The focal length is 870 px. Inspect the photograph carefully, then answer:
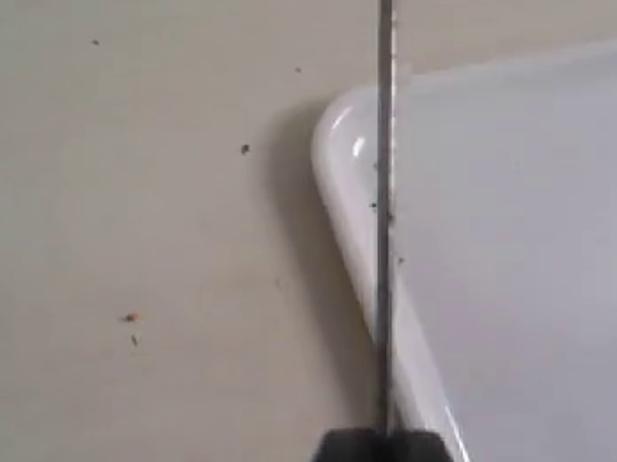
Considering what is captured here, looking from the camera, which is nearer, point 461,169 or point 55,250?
point 55,250

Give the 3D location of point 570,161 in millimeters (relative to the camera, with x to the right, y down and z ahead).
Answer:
(99, -26, 327)

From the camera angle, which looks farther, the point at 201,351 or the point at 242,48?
the point at 242,48

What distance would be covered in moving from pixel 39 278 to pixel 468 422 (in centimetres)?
14.2

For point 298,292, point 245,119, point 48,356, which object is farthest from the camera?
point 245,119

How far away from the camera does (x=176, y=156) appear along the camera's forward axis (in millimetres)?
302

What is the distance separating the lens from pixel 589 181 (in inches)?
12.78

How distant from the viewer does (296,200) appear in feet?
0.992

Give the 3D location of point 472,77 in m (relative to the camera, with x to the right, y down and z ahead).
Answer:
(0.062, -0.059, 0.329)

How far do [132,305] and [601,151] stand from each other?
185mm

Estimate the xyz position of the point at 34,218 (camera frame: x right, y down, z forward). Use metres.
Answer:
(-0.086, -0.004, 0.285)

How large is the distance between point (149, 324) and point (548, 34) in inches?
7.84

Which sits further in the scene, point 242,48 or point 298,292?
point 242,48

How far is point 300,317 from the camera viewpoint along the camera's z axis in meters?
0.285

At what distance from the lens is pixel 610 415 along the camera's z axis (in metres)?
0.287

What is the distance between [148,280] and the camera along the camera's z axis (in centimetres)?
28.2

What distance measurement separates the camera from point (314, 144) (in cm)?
30.5

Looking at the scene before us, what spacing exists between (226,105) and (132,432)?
119 mm

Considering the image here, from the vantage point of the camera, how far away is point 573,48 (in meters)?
0.344

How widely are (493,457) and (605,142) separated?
0.442ft

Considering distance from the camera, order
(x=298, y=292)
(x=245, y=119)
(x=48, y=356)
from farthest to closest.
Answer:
(x=245, y=119) > (x=298, y=292) > (x=48, y=356)

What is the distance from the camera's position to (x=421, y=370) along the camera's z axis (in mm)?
280

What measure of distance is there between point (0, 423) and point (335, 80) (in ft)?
0.536
